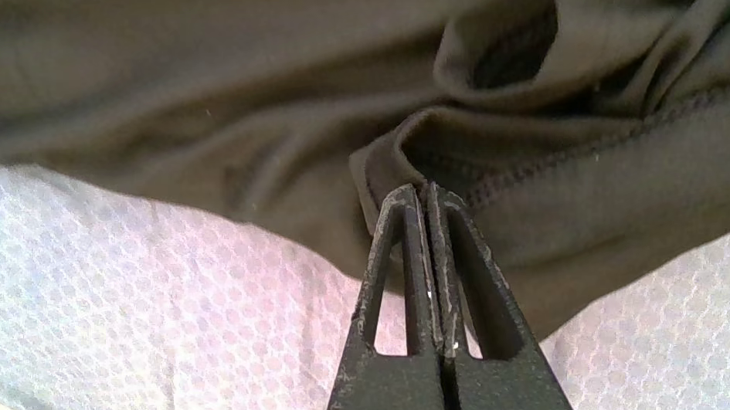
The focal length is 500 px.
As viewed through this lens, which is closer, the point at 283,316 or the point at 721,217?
the point at 721,217

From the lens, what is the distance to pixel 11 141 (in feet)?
0.589

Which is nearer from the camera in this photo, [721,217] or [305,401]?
[721,217]

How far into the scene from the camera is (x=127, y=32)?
0.516ft

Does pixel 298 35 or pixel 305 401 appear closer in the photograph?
pixel 298 35

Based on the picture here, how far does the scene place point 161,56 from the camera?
0.159m

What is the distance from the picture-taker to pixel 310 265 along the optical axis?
0.194m

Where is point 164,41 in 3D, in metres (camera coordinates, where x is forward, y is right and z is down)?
(0.157, -0.063, -0.051)

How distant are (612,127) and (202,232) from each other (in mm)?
153

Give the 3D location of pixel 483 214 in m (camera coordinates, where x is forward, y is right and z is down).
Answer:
(0.144, 0.035, 0.003)

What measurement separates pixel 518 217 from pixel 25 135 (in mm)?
171

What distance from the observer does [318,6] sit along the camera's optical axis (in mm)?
142

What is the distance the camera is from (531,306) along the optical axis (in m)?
0.149

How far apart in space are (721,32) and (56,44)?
197mm

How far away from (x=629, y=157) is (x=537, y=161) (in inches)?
0.96

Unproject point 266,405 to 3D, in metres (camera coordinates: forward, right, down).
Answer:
(0.206, -0.040, 0.083)

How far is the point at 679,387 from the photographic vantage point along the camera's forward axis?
15.6 cm

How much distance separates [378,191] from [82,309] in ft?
0.503

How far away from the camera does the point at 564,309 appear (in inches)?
5.97

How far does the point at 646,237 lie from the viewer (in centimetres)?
13.8

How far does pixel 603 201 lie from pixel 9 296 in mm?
239
